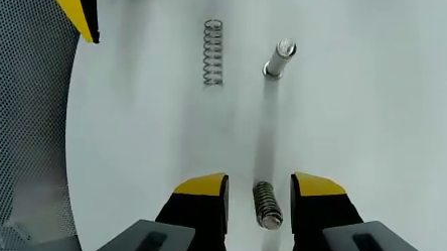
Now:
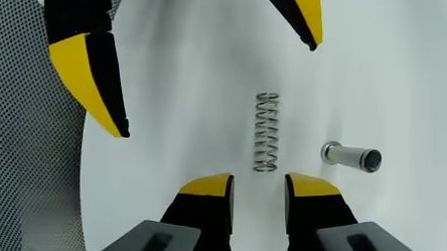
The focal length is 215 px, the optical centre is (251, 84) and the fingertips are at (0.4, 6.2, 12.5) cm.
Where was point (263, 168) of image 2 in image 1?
[210, 84]
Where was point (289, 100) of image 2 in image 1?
[232, 27]
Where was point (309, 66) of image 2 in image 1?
[250, 1]
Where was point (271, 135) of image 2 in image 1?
[217, 55]
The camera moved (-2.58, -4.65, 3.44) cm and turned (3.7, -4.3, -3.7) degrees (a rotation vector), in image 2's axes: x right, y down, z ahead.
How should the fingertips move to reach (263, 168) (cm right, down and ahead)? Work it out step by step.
Match in image 1: (210, 84)
Lens distortion: small
Without the rotation = (210, 84) rotated by (-3.7, 4.3, 3.7) degrees = (226, 96)
Shift in y = 96 − 168 = -72 px
Pixels from centre = 96 − 84 = 12 px
Depth = (focal length × move down − pixels from centre × move ahead) ÷ shift = (215 × (-4.65) − 12 × 3.44) ÷ (-72) = (-999.75 − 41.28) ÷ (-72) = -1041.03 ÷ (-72) = 14.5 cm
Right of the camera ≈ 0.8 cm
Down from the camera ≈ 5.9 cm
Offset = (right, down, depth) − fingertips = (0.8, 5.9, 14.5) − (0.4, 6.2, 12.5) = (0.4, -0.3, 2.0) cm
Would the fingertips close on that exact spot? no
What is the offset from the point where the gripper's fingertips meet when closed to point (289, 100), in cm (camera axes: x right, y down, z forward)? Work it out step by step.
Match in image 1: (232, 27)
Lens distortion: small
Without the rotation = (232, 27) rotated by (-3.7, 4.3, 3.7) degrees = (252, 41)
Shift in y = 41 − 100 = -59 px
Pixels from centre = 41 − 84 = -43 px
Depth = (focal length × move down − pixels from centre × move ahead) ÷ shift = (215 × (-4.65) − (-43) × 3.44) ÷ (-59) = (-999.75 − (-147.92)) ÷ (-59) = -851.83 ÷ (-59) = 14.4 cm
Right of the camera = (x − centre x) × depth ÷ focal length = (289 − 251) × 14.4 ÷ 215 = 2.5 cm
Down from the camera = (y − centre y) × depth ÷ focal length = (100 − 84) × 14.4 ÷ 215 = 1.1 cm
Offset = (right, down, depth) − fingertips = (2.5, 1.1, 14.4) − (0.4, 6.2, 12.5) = (2.1, -5.1, 1.9) cm
Would the fingertips close on that exact spot? no
